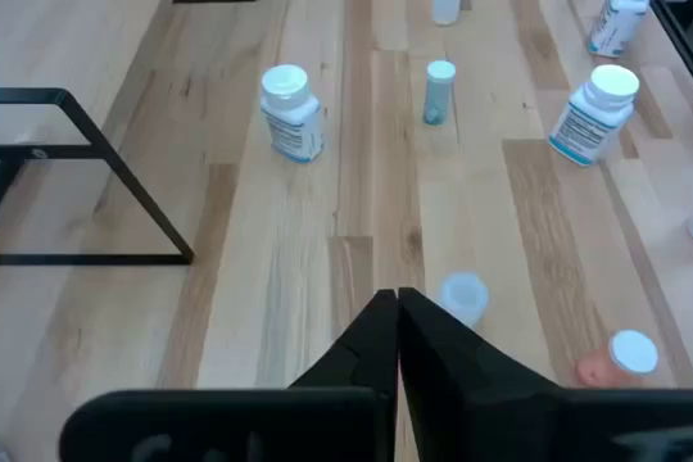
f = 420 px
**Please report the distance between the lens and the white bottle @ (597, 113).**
Approx. 35.5 cm.

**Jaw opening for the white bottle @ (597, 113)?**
Approx. 5.0 cm.

